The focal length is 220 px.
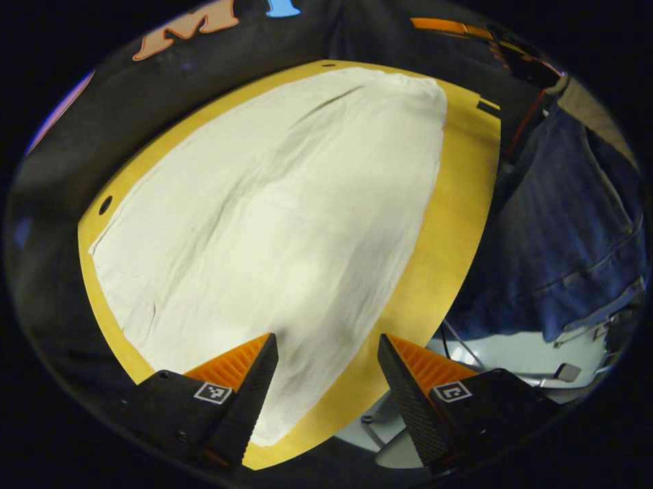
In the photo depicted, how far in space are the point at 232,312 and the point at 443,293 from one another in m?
0.19

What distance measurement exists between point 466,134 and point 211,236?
419 millimetres

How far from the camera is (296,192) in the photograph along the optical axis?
0.22 metres

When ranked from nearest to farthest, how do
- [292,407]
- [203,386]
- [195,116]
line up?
[203,386] → [292,407] → [195,116]

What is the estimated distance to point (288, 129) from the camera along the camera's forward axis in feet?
0.89

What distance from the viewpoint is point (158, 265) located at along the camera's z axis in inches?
7.35

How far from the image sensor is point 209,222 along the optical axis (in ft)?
0.68

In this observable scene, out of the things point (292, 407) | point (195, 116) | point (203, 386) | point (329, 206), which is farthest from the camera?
point (195, 116)

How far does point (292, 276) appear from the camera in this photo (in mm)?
181

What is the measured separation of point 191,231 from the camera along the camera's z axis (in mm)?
202

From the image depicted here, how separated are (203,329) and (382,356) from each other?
15.6 cm

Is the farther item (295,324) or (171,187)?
(171,187)

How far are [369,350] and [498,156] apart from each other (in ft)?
1.25

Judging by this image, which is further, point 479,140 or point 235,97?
point 235,97

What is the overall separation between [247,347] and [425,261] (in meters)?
0.17

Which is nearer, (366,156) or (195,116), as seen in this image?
(366,156)

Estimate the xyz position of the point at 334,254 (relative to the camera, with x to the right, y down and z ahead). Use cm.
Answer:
(0.7, 1.0, 18.7)

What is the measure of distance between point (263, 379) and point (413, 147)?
31.8 centimetres

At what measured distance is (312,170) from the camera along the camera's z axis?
230 millimetres

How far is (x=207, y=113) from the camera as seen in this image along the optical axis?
350mm

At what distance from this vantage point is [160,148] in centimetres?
30.7

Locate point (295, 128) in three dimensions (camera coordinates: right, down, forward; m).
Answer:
(-0.044, -0.189, 0.270)

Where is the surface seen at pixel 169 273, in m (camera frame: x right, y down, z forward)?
(-0.166, 0.034, 0.184)
